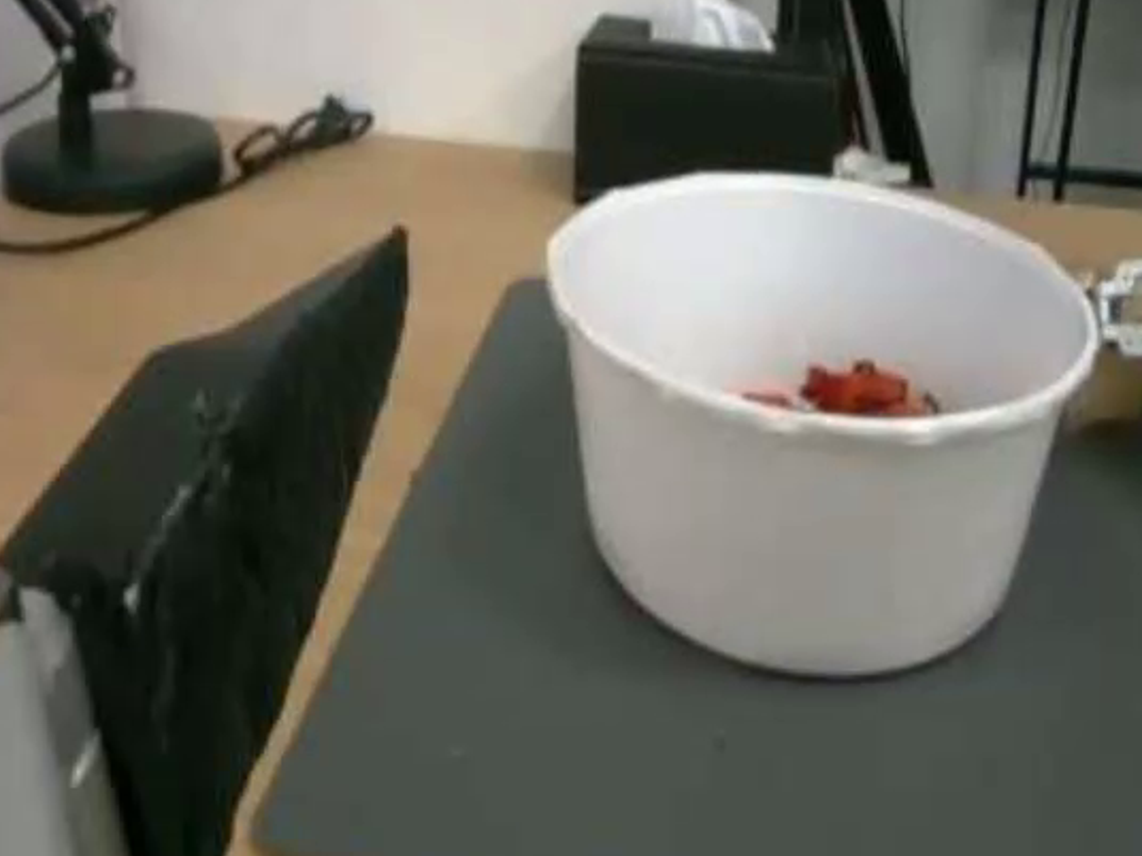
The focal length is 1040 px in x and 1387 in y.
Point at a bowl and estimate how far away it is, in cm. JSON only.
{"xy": [821, 422], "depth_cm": 33.8}
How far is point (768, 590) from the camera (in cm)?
37.1
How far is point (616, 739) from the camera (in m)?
0.359
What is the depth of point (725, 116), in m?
0.779
